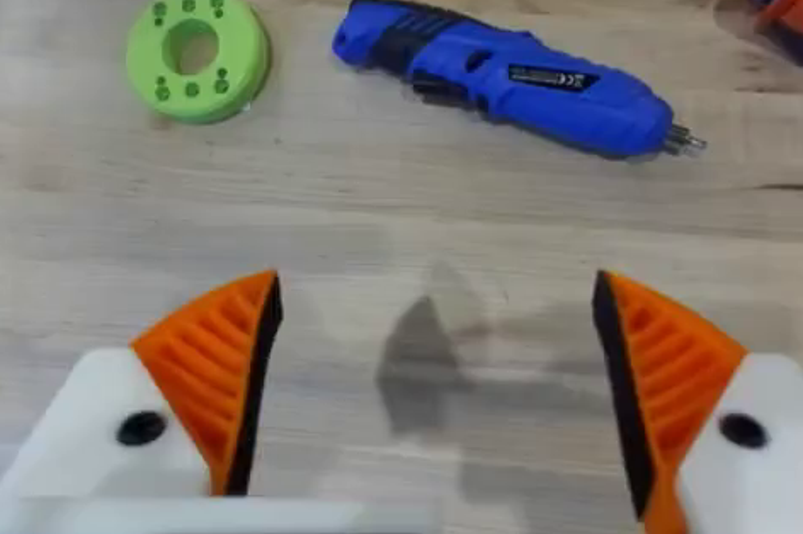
the blue screwdriver near (512,89) overall length ... 219 millimetres
breadth of the blue screwdriver near (512,89) ... 54 millimetres
depth reading for the blue screwdriver near (512,89) ... 355 millimetres
